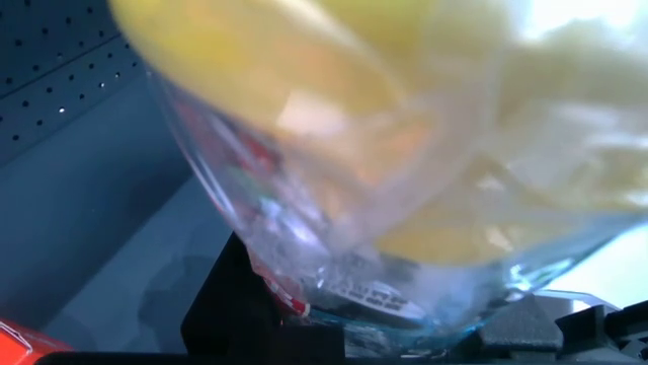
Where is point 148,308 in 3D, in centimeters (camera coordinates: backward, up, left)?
(-25.4, -9.1, 13.1)

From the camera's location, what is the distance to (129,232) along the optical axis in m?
0.29

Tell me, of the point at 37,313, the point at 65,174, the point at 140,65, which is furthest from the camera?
the point at 140,65

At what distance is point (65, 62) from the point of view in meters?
0.33

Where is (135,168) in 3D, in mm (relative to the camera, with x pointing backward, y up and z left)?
(-330, 19, 182)

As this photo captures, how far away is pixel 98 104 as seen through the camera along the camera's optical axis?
1.217 feet

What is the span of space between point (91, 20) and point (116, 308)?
0.29 m

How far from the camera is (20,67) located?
298 mm

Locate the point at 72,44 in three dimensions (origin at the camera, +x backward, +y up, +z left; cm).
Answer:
(-33.0, 14.2, 24.5)

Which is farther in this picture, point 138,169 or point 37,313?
point 138,169

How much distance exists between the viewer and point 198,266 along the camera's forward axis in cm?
28.0

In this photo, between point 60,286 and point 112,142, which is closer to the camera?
point 60,286

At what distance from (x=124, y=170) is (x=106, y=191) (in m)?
0.03

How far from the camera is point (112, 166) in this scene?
32.8cm

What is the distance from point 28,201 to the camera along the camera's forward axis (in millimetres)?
294

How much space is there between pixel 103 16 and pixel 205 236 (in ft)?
0.85

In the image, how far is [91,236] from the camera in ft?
0.93

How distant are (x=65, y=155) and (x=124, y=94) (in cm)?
10.0

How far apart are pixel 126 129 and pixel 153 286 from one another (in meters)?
0.18

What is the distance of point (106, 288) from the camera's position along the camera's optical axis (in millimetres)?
259

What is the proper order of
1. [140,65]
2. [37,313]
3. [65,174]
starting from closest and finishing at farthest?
[37,313], [65,174], [140,65]

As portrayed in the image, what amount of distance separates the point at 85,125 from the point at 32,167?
0.07 meters

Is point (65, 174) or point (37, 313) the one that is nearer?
point (37, 313)
